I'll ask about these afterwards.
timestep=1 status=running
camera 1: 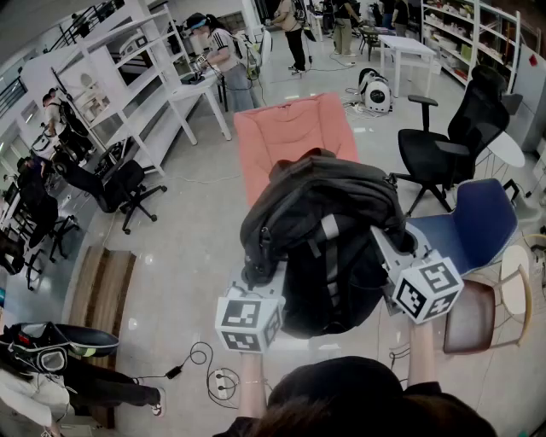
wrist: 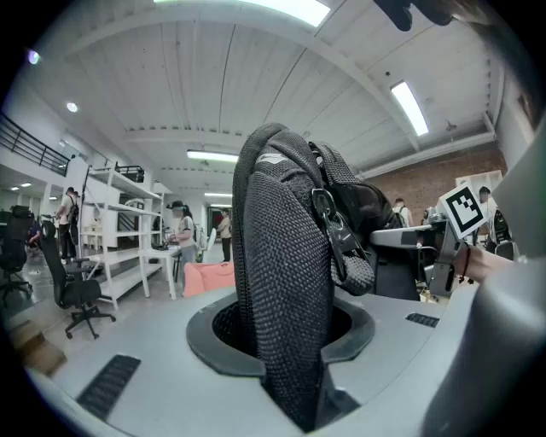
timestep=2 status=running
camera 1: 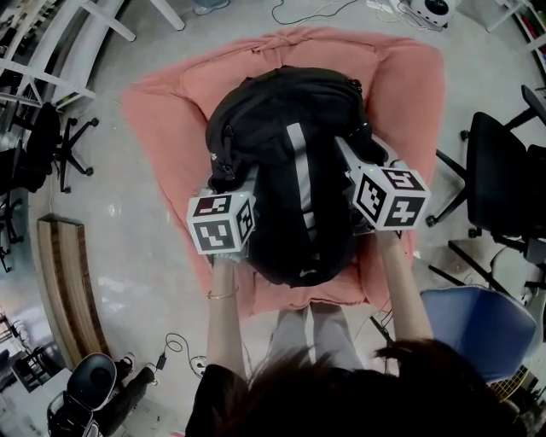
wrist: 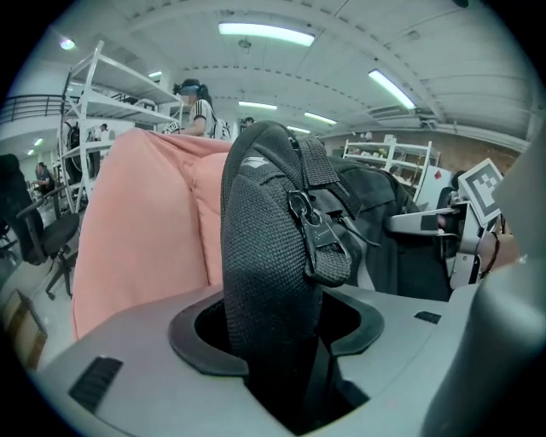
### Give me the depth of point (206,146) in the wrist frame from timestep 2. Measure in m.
Roughly 0.18 m.

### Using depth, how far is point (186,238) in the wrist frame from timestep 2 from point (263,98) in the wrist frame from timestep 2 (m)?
Roughly 5.30 m.

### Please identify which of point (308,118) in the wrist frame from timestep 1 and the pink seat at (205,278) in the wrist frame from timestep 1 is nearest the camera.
The pink seat at (205,278) in the wrist frame from timestep 1.

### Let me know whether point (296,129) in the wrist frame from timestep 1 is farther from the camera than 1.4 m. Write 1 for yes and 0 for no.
1

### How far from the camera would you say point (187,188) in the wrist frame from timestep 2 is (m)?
Roughly 0.15 m.

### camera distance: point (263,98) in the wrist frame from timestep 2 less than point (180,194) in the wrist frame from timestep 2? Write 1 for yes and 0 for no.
0

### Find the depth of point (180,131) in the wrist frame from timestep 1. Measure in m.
Roughly 1.79 m.

